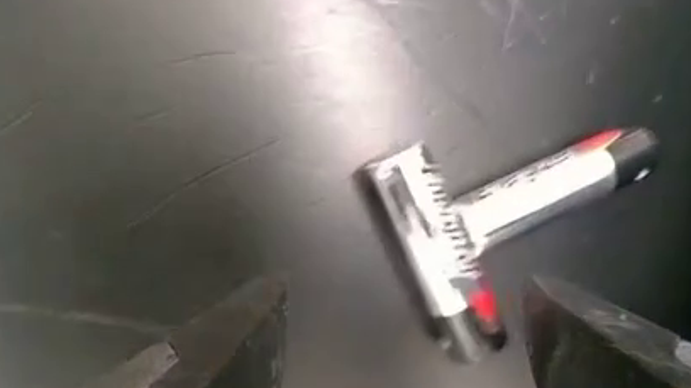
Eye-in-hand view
- Measure the width of the silvery Energizer battery located at (608, 160) from the image. (in millimetres)
- 12mm
- How far is the silvery Energizer battery located at (608, 160) from me, looking through this camera? (in millimetres)
- 124mm
